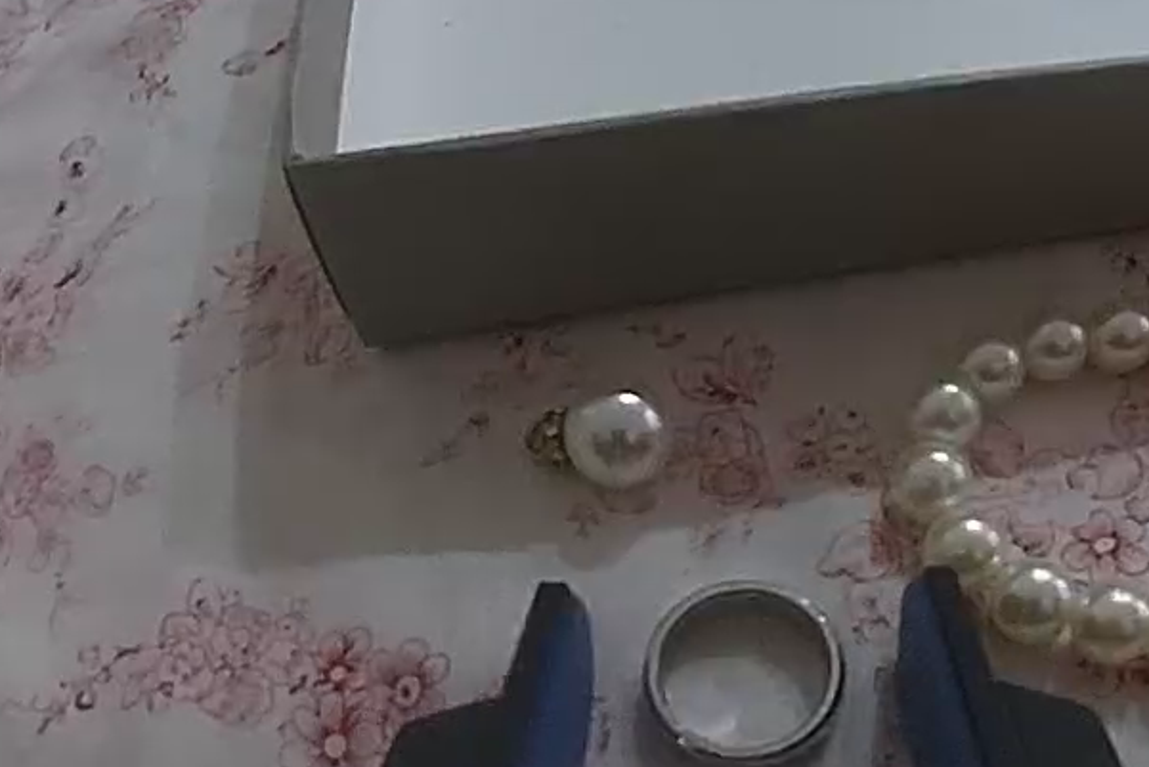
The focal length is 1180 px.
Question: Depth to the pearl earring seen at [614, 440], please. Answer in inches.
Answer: It's about 5 inches away.

